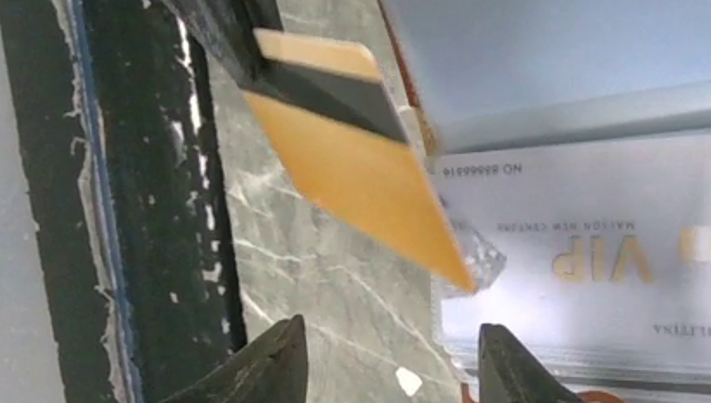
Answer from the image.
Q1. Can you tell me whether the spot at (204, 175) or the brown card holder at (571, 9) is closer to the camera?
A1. the brown card holder at (571, 9)

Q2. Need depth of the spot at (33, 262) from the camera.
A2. 36.6 cm

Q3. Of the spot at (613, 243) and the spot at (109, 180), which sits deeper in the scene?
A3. the spot at (109, 180)

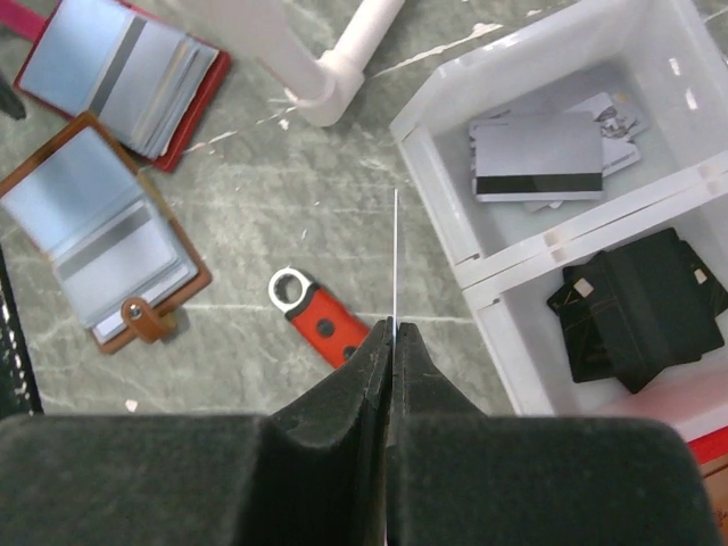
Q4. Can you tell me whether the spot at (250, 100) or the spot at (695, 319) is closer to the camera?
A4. the spot at (695, 319)

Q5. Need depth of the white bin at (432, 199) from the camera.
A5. 31.6 cm

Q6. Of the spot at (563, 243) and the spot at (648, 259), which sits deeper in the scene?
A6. the spot at (648, 259)

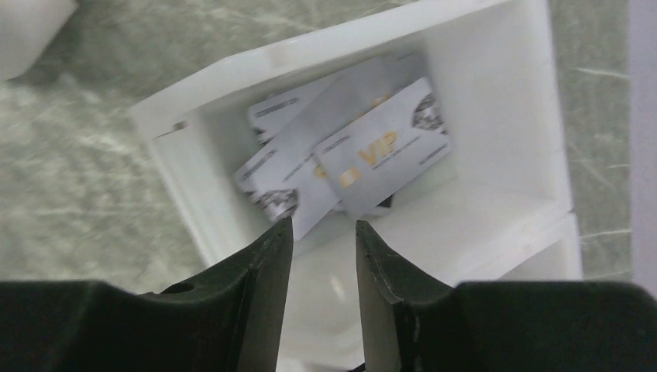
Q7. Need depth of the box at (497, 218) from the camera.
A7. 17.7 cm

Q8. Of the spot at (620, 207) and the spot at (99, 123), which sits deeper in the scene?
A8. the spot at (620, 207)

